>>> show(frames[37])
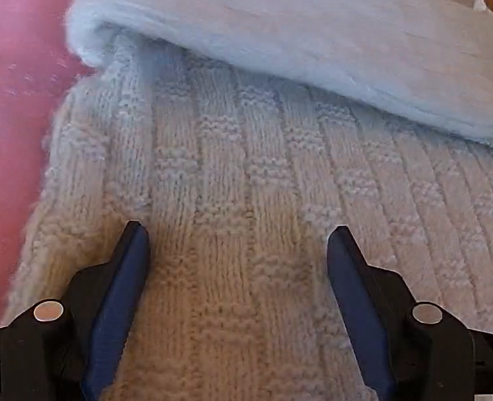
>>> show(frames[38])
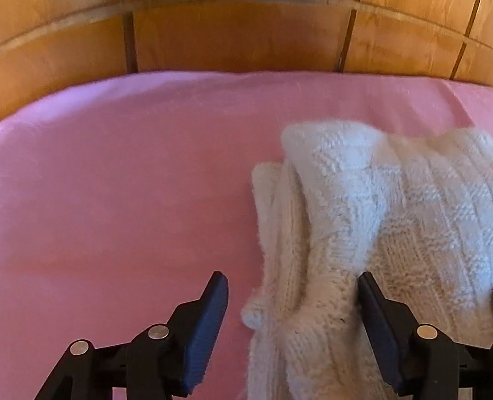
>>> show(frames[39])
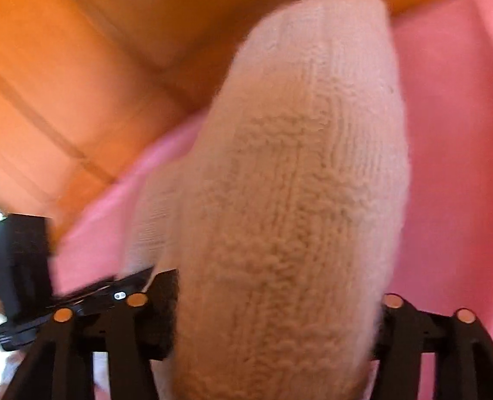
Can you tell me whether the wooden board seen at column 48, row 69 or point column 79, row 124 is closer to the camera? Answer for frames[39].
the wooden board seen at column 48, row 69

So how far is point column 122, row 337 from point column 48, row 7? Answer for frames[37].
approximately 6.3 inches

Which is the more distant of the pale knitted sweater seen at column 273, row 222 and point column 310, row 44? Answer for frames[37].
point column 310, row 44

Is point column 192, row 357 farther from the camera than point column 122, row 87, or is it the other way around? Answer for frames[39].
point column 122, row 87

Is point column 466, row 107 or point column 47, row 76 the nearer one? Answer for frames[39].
point column 466, row 107

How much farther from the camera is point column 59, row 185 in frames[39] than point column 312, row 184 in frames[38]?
23.3 inches

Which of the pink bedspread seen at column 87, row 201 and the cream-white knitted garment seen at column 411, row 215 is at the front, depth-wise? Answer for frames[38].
the cream-white knitted garment

